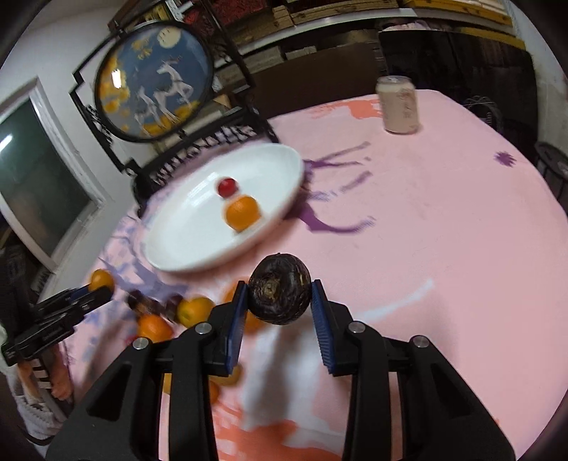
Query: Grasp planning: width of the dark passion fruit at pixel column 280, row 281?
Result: 1.3 inches
